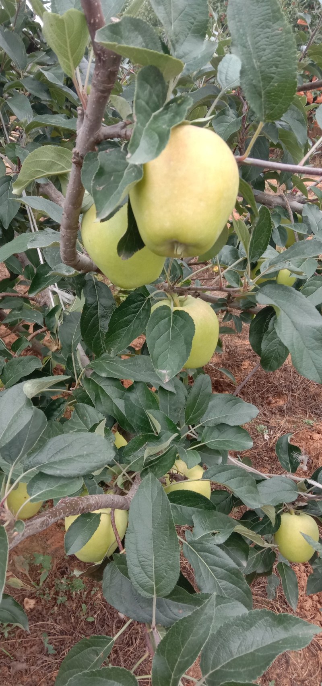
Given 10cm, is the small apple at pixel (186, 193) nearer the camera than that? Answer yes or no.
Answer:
No
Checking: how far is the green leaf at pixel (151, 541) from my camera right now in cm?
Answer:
40.0cm
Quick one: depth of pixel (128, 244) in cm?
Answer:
33.8cm
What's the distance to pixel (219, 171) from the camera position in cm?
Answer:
29.3cm
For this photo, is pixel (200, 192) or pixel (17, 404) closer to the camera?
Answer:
Pixel (200, 192)
